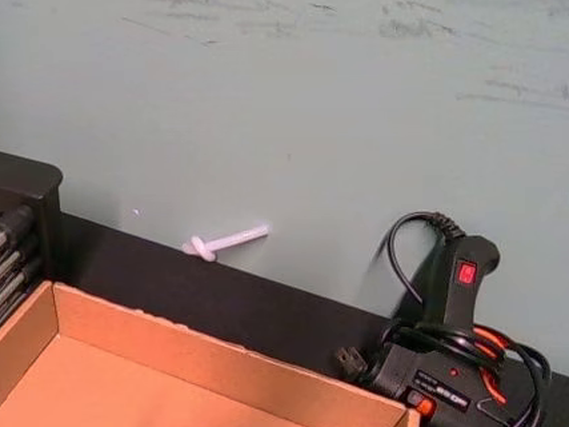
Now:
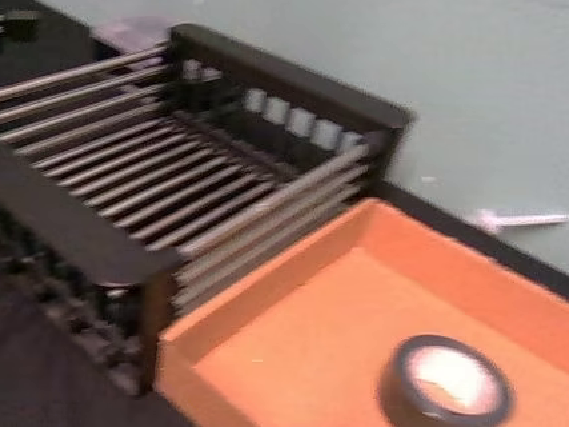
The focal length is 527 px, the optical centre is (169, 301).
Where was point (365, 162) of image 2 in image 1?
[13, 248]
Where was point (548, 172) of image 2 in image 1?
[236, 188]
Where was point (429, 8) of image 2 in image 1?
[58, 32]
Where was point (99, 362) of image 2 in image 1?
out of view
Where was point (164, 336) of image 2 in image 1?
out of view
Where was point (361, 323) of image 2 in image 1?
out of view
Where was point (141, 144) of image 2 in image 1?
out of view
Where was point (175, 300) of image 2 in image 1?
out of view
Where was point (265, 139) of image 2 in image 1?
out of view
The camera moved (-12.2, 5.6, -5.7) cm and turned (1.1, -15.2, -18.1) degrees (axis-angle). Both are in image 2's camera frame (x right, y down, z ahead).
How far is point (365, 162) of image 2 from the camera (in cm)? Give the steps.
In image 1: (13, 248)
Lens distortion: small
Without the rotation = (13, 248) rotated by (-1.1, 15.2, 18.1) degrees = (176, 237)
Shift in x = 176 − 365 = -189 px
Pixels from centre = 176 − 169 = 7 px
Depth = (focal length × move right − pixels from centre × move ahead) / shift = (527 × (-12.2) − 7 × (-5.7)) / (-189) = (-6429.4 − (-39.9)) / (-189) = -6389.5 / (-189) = 33.8 cm
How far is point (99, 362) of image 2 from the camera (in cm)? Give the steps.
In image 1: out of view, so can't triangulate
Estimated depth ≈ 28.3 cm
